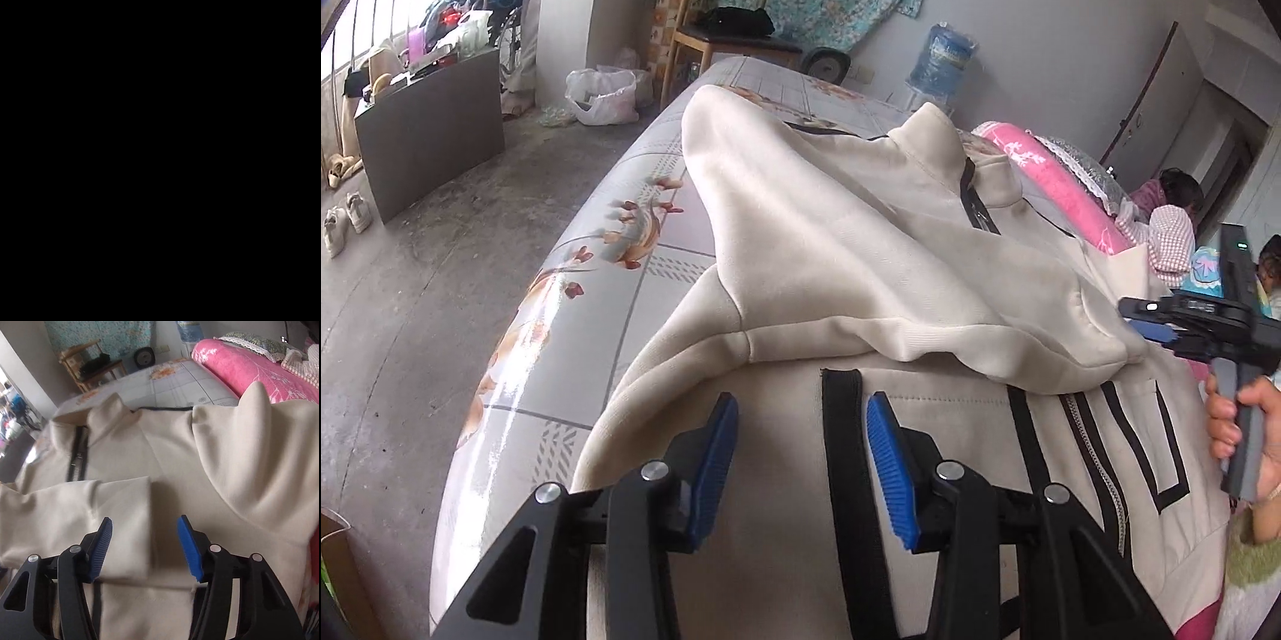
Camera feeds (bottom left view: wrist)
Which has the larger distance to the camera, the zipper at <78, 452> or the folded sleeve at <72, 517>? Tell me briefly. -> It's the zipper.
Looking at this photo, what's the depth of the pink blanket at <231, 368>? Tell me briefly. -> It's roughly 26.6 cm from the lens.
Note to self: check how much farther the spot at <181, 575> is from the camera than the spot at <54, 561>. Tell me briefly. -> Around 5.3 cm, I think.
